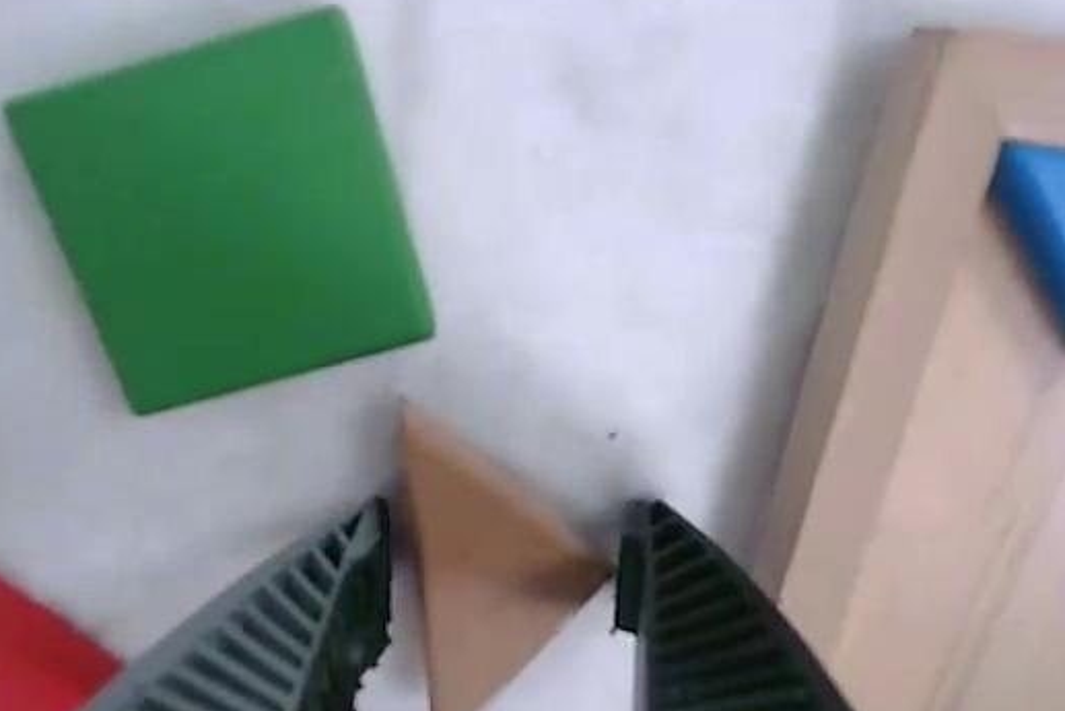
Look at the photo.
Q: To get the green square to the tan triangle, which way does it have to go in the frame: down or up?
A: Down.
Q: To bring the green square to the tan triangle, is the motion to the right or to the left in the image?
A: Right.
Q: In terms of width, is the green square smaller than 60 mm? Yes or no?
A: Yes.
